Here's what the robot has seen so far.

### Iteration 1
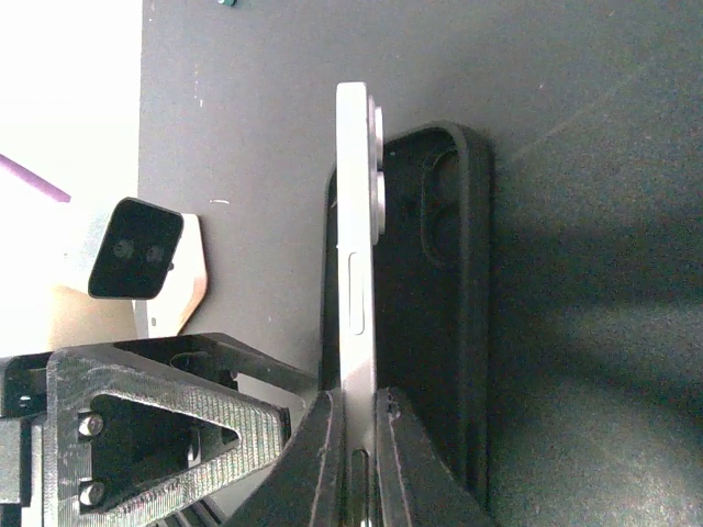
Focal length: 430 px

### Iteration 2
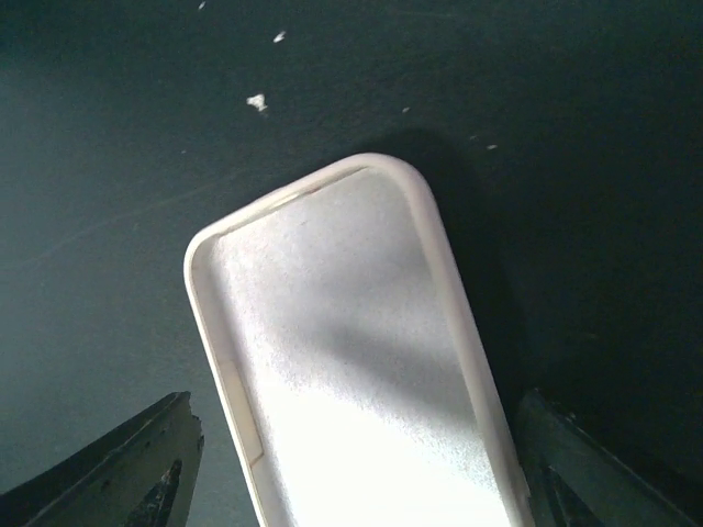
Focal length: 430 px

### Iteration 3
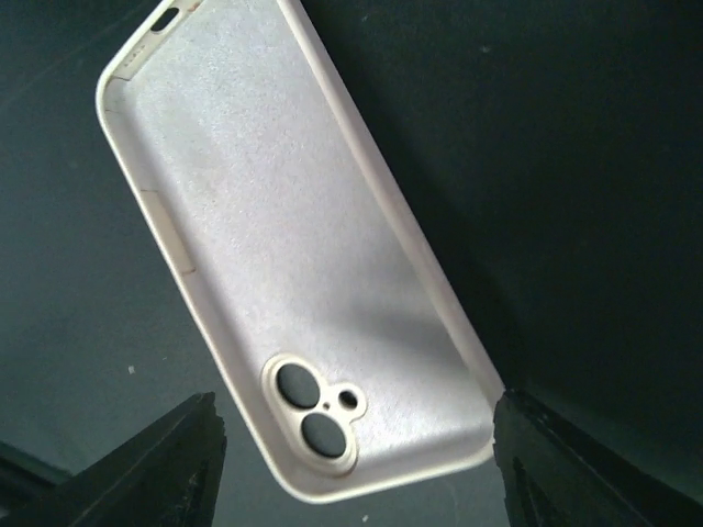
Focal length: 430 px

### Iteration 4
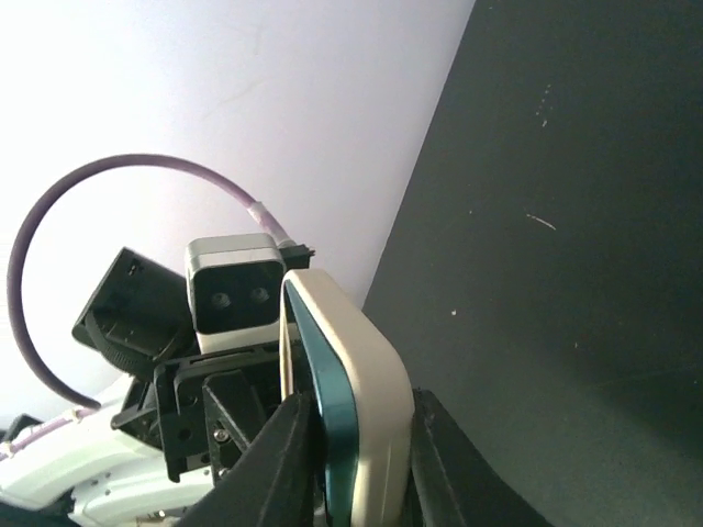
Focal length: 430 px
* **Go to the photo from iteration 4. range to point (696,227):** 24.1 cm.
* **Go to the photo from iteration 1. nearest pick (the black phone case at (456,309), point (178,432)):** The black phone case at (456,309).
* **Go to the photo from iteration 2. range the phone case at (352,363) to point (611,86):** 8.5 cm.
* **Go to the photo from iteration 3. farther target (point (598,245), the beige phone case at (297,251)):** The beige phone case at (297,251).
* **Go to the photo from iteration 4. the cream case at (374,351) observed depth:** 8.5 cm.
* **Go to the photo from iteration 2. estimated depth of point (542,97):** 8.9 cm.
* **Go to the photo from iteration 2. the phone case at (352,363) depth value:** 11.4 cm.
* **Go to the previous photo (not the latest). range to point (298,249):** 12.5 cm.
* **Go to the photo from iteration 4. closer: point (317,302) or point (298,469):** Point (298,469).
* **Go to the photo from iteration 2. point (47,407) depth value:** 19.8 cm.
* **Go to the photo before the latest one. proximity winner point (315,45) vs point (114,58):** Point (315,45).
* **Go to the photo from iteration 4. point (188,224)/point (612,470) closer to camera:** Point (612,470).
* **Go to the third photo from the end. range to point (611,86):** 8.3 cm.
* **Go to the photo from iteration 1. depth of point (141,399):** 13.9 cm.
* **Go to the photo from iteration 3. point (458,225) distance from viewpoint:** 11.0 cm.
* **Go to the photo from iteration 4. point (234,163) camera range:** 65.8 cm.
